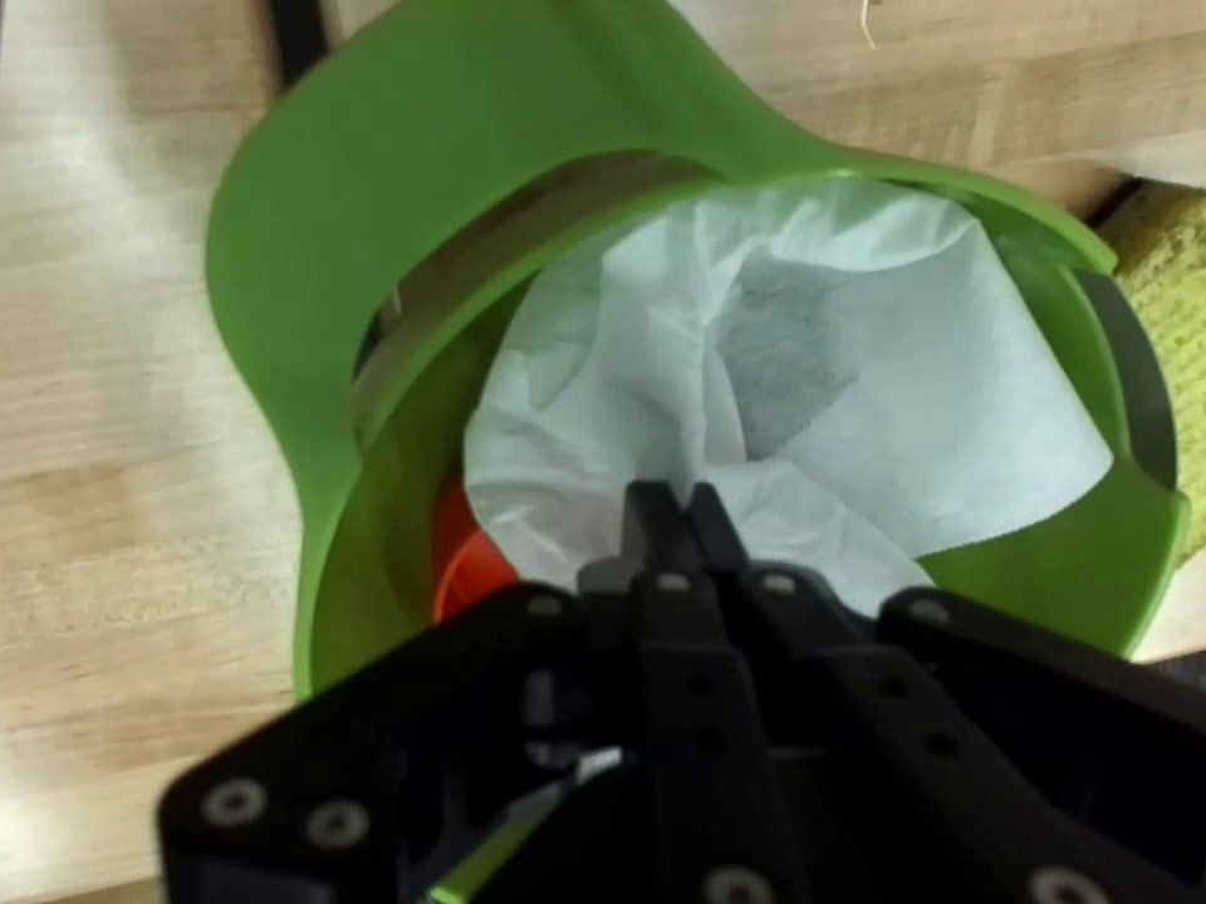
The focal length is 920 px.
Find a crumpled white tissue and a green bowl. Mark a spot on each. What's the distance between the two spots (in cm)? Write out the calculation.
Crumpled white tissue: pixel (913, 433), depth ≈ 18.7 cm
Green bowl: pixel (486, 108), depth ≈ 13.3 cm
Difference across the image ≈ 9.7 cm
Depth difference = 18.7 - 13.3 = 5.4 cm
Distance = √(difference across the image² + depth difference²) = √(9.7² + 5.4²) = 11.1 cm
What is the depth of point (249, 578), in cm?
25.3
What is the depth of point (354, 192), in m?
0.14
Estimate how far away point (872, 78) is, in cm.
23.0
